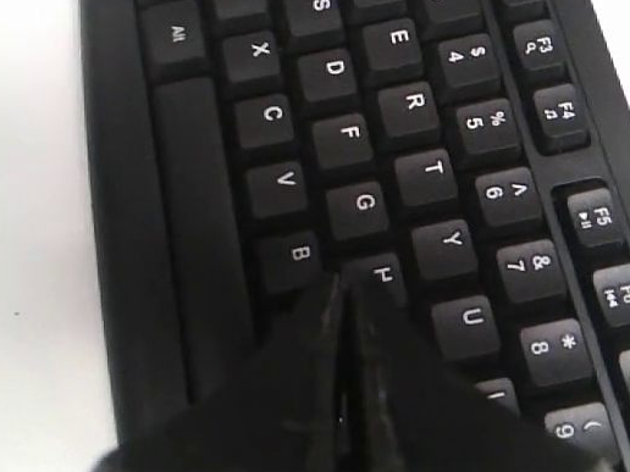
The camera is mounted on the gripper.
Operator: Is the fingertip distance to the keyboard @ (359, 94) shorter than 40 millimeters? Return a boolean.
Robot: false
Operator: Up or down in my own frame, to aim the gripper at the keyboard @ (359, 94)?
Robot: up
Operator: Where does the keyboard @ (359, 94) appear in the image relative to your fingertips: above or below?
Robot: above
